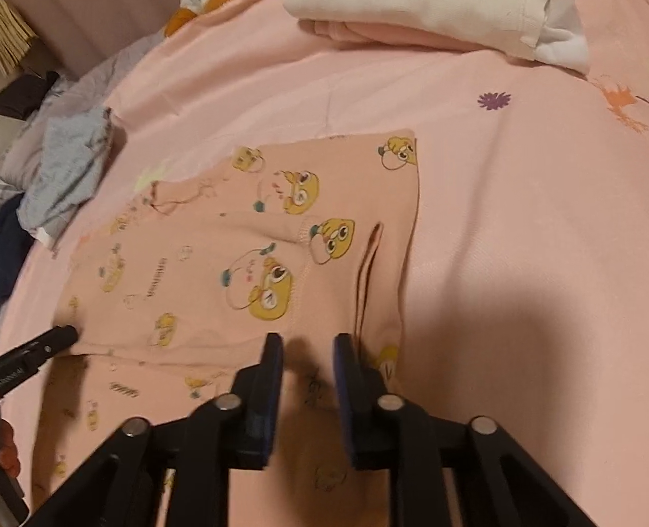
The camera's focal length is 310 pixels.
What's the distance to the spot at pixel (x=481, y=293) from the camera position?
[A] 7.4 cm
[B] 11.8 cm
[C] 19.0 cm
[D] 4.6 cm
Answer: B
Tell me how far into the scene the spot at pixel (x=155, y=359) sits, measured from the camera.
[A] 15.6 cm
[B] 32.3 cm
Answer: A
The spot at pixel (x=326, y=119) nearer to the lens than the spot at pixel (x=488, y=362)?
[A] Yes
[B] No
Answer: B
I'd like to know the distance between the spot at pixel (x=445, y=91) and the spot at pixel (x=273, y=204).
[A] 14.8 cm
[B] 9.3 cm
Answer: A
